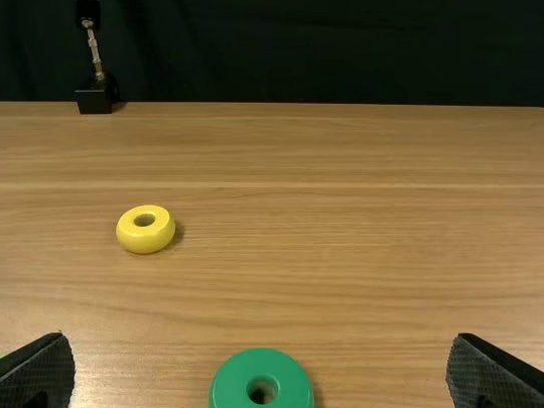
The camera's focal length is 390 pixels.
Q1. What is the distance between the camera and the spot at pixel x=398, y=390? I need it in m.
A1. 0.236

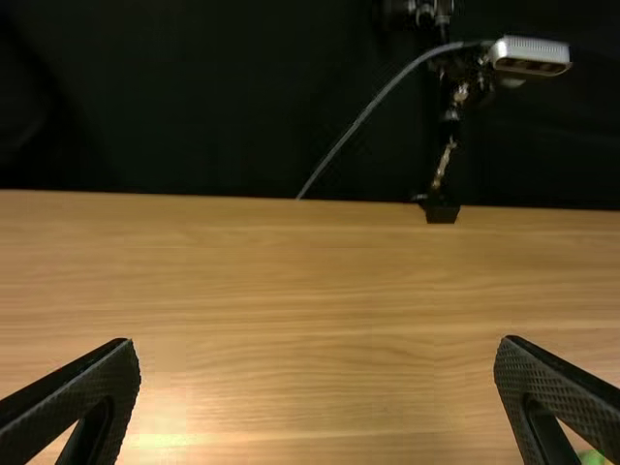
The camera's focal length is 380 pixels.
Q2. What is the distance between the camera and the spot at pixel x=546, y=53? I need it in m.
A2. 0.390

